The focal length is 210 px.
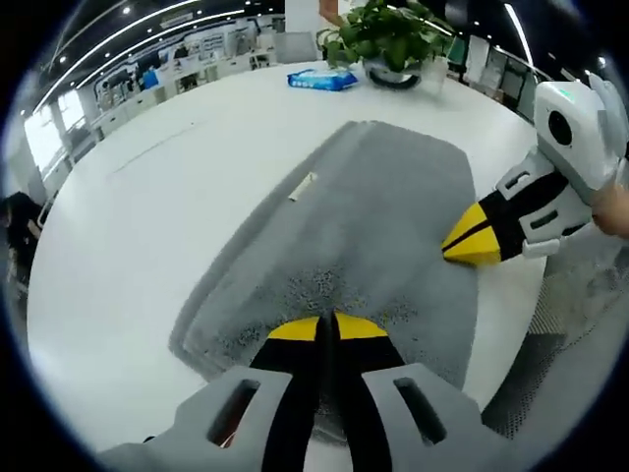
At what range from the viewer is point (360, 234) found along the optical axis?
6.25 inches

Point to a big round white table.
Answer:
[128, 226]

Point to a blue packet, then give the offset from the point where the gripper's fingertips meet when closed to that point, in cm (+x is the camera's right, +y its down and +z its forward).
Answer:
(321, 80), offset (0.2, -41.8, 29.8)

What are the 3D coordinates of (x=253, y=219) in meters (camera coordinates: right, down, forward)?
(-0.060, -0.008, 0.175)

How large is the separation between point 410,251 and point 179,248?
0.650 ft

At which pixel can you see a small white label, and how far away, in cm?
[302,185], 20.2 cm

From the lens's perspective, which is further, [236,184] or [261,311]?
[236,184]

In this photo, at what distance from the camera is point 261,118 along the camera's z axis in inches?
12.69

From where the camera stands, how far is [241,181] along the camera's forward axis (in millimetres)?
213

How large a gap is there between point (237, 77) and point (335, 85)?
562 millimetres

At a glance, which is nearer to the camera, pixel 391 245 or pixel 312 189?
pixel 391 245

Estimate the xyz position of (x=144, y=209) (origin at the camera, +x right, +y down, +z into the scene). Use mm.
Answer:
(-221, -23, 189)

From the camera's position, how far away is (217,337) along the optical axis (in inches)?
4.29

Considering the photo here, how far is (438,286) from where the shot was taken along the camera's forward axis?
0.427ft

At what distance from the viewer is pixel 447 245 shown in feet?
0.478

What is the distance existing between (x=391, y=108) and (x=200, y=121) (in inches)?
15.89

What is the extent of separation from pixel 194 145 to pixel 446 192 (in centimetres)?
37.0

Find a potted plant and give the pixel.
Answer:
(388, 34)

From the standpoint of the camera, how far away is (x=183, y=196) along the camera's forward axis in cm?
20.1

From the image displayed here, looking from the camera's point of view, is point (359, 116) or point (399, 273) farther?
point (359, 116)

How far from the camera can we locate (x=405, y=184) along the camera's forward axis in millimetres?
196
